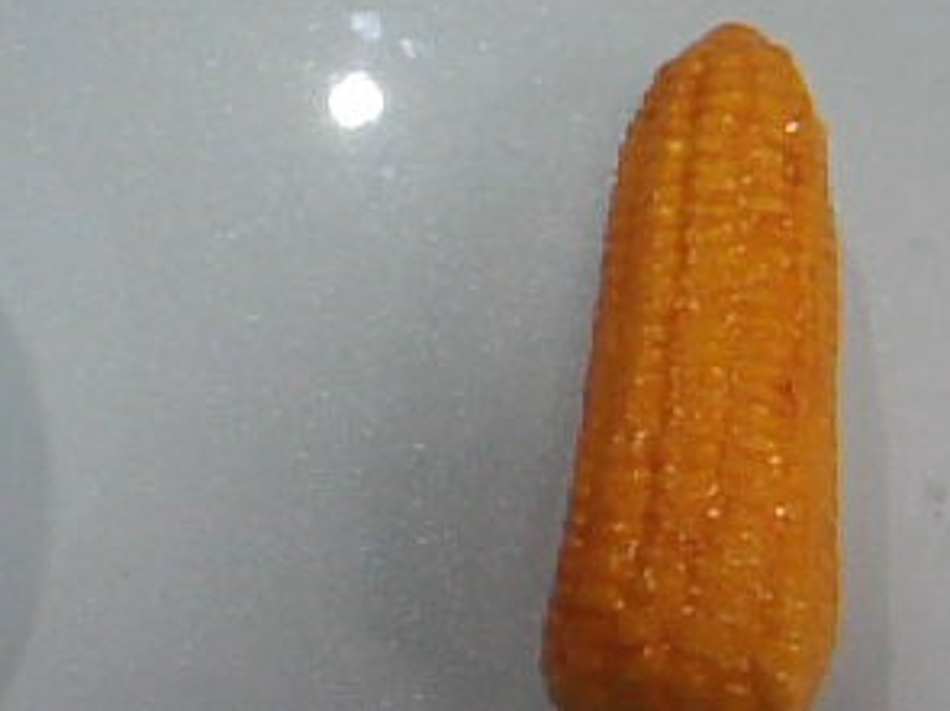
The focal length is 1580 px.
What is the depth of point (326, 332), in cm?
30.6
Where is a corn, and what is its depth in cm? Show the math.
Pixel: (690, 622)
Edge pixels: (589, 392), (834, 430)
Apparent size = √((834 - 589)² + (430 - 392)²) = 248 px
Physical size ≈ 4.0 cm
Distance = focal length · physical size / apparent size = 1580 · 4.0 / 248 = 25.5 cm
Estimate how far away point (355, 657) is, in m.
0.286
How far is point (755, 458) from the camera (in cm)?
24.4
